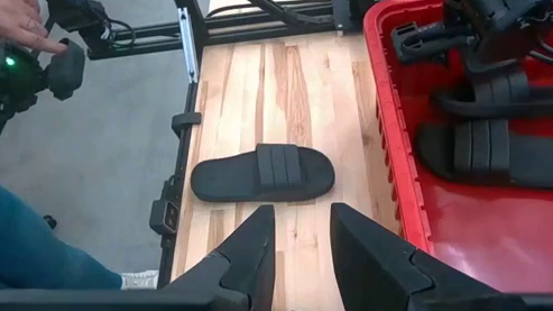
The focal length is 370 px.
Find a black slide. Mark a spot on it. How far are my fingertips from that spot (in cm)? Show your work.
Where the fingertips would meet: at (304, 216), depth: about 10.9 cm
Black slide: at (284, 173), depth: about 57.6 cm
Forward = object depth - fingertip depth = 57.6 - 10.9 = 46.7 cm
Right of the fingertips: about 1.4 cm
Down from the fingertips: about 1.2 cm
Straight-line distance = sqrt(forward^2 + right^2 + down^2) = sqrt(46.7^2 + 1.4^2 + 1.2^2) = 46.7 cm
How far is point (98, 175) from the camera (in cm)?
173.6
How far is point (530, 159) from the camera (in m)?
0.527
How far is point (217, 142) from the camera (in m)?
0.694
